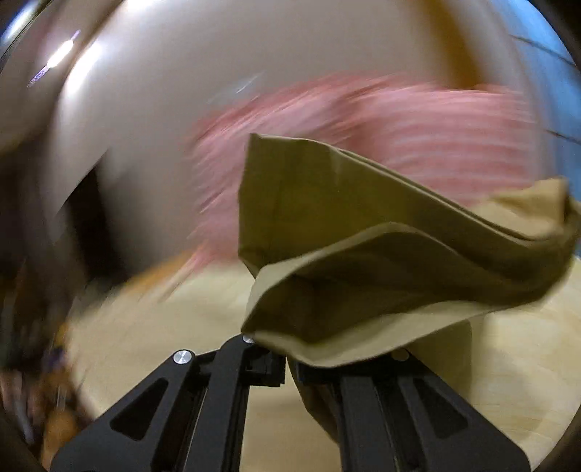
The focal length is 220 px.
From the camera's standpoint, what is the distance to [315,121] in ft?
1.52

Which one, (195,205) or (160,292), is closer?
(160,292)

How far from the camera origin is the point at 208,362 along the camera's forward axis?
7.1 centimetres

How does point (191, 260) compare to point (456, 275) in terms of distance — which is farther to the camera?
point (191, 260)

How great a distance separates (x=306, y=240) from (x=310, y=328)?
39mm

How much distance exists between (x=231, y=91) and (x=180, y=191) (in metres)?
0.41

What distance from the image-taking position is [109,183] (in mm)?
889

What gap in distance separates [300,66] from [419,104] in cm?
34.0

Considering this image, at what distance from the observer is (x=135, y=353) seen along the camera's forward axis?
0.24 m

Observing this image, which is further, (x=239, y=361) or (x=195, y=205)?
(x=195, y=205)

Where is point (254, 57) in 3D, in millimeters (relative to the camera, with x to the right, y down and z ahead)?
(-110, -540, 504)

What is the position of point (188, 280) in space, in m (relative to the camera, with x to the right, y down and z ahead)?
(-0.250, 0.103, 0.496)

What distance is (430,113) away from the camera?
0.33 meters

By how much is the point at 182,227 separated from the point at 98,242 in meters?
0.49

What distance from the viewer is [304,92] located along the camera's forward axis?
1.606ft

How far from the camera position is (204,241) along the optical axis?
1.975 ft

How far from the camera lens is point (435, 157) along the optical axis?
0.33 m
